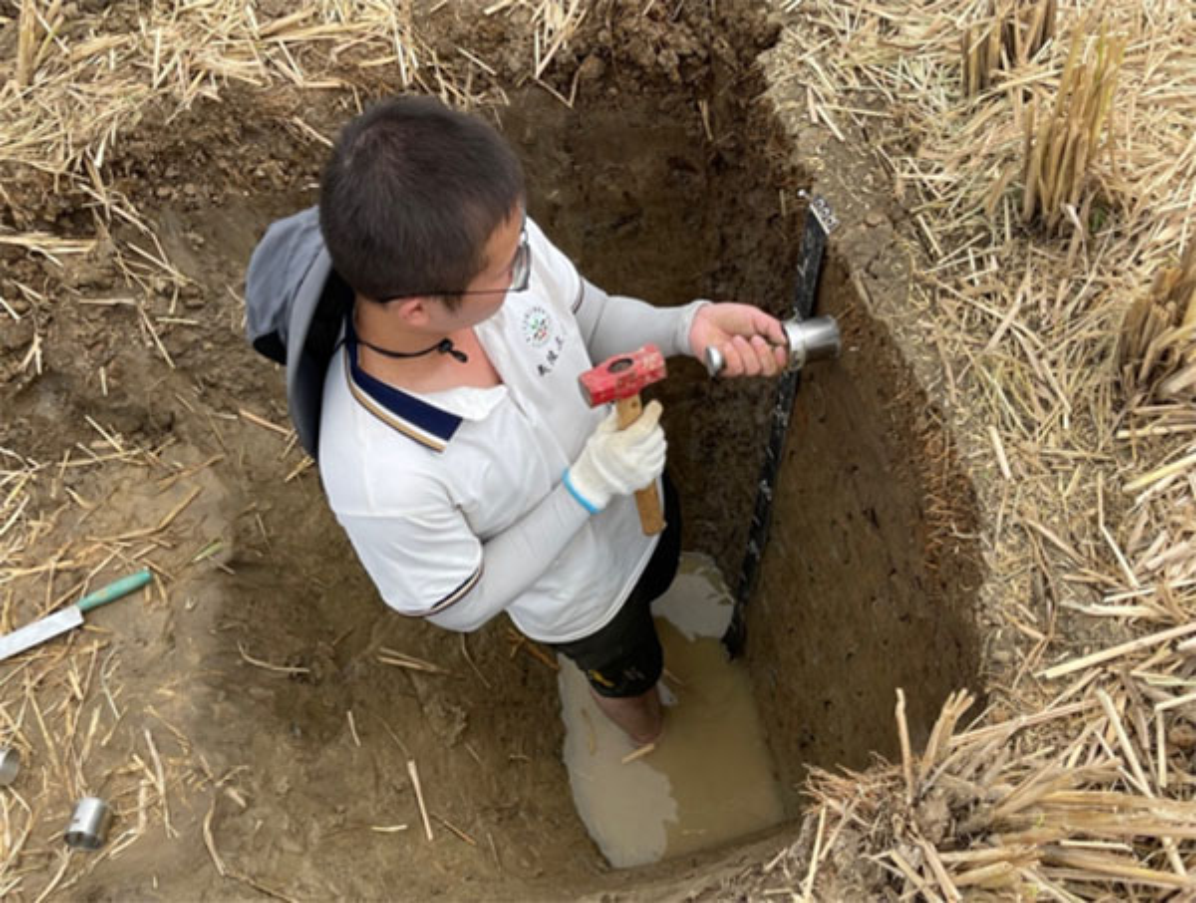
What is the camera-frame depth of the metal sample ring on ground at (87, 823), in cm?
224.2
